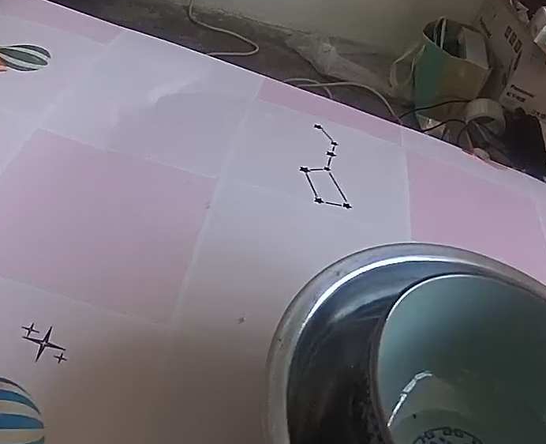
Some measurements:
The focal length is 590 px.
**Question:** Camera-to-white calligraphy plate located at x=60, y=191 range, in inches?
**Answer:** not found

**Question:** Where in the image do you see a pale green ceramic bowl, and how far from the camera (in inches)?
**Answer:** x=518, y=369, 7.9 inches

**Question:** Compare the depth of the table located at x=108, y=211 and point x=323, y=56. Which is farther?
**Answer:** point x=323, y=56

